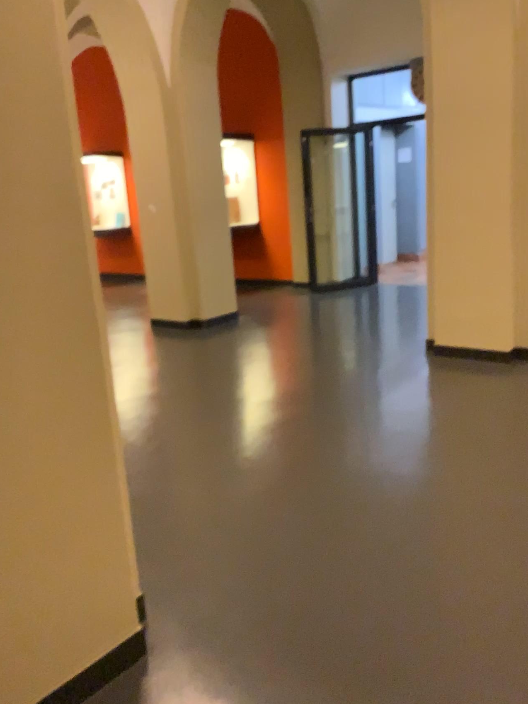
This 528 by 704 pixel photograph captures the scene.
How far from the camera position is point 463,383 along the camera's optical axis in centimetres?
464

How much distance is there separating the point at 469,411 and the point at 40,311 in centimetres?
303

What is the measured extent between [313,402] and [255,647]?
7.94 ft

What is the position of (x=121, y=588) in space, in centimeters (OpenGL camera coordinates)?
(-43, -71, -202)

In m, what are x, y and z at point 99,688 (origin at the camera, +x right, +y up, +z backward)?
(-0.47, -0.97, -1.95)

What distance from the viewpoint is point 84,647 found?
1905 millimetres

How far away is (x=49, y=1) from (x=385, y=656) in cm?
205

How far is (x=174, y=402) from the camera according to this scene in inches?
180

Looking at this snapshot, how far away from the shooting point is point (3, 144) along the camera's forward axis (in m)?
1.57

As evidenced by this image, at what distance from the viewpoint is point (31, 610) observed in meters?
1.76

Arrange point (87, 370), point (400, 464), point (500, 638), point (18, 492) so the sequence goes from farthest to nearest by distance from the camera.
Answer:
point (400, 464)
point (500, 638)
point (87, 370)
point (18, 492)

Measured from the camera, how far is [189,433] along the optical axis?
3990mm

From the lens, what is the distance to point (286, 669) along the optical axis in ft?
6.53

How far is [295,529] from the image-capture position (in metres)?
2.80

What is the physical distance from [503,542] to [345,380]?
92.4 inches

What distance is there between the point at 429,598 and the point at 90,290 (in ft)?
4.94

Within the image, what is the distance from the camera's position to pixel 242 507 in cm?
302

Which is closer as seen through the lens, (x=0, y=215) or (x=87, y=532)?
(x=0, y=215)

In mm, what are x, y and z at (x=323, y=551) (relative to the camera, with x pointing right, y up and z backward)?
(232, -777, -2620)

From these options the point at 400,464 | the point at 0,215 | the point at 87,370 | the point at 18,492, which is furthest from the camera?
the point at 400,464

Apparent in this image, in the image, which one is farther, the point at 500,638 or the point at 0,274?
the point at 500,638

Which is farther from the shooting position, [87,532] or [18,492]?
[87,532]

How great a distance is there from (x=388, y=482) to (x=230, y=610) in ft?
3.82
